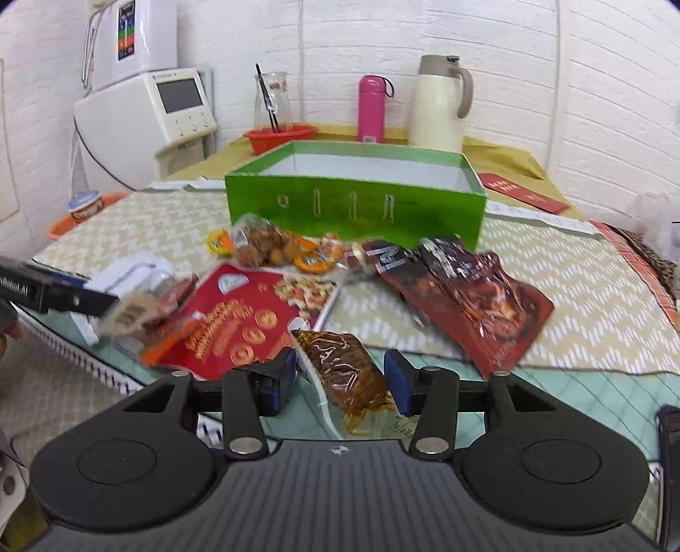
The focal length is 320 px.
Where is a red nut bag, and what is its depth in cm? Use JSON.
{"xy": [247, 322], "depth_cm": 20.6}
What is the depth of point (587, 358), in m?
0.185
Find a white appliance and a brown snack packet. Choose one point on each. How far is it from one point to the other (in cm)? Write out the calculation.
White appliance: pixel (148, 114), depth: about 61.5 cm
Brown snack packet: pixel (344, 373), depth: about 12.8 cm
Offset in the image plane: about 66.3 cm
Depth offset = 61.5 - 12.8 = 48.7 cm
Straight-line distance = sqrt(offset in the image plane^2 + depth offset^2) = sqrt(66.3^2 + 48.7^2) = 82.3 cm
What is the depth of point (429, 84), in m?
0.572
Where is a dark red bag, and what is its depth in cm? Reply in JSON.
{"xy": [475, 297], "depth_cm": 22.0}
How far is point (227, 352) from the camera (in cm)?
18.5
